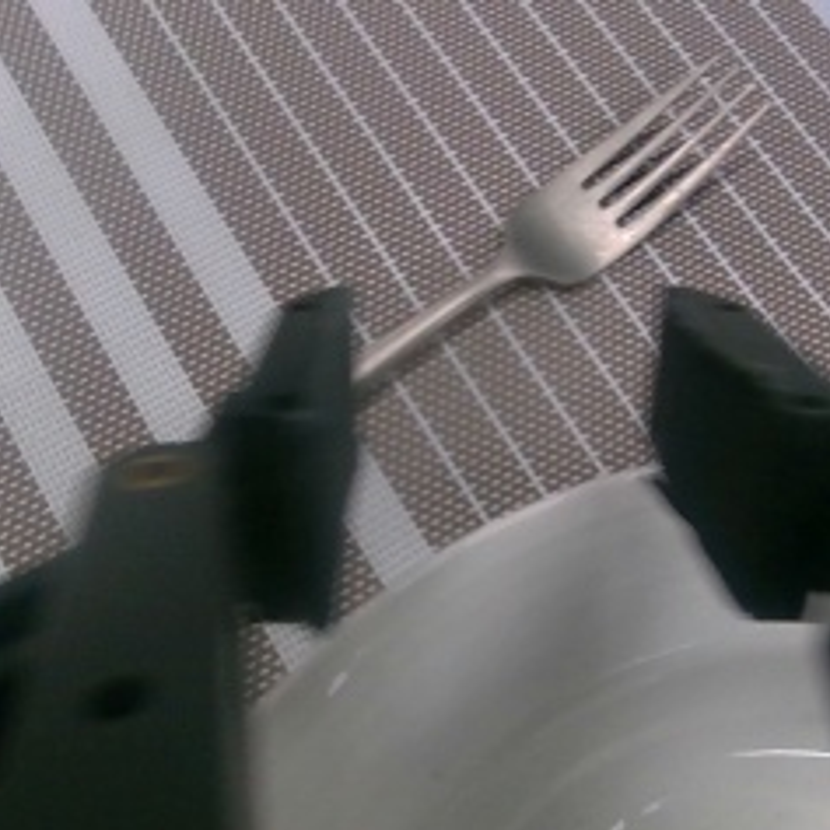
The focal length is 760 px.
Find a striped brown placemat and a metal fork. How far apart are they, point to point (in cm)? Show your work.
Striped brown placemat: at (33, 229), depth ≈ 15.1 cm
Metal fork: at (586, 215), depth ≈ 16.3 cm
Gap across the image ≈ 11.3 cm
Depth gap = 16.3 - 15.1 = 1.2 cm
Straight-line distance = sqrt(gap across the image^2 + depth gap^2) = sqrt(11.3^2 + 1.2^2) = 11.4 cm
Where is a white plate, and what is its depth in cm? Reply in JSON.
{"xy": [541, 684], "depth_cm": 11.1}
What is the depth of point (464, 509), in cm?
14.4
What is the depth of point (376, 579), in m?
0.14
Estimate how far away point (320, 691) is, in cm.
10.3
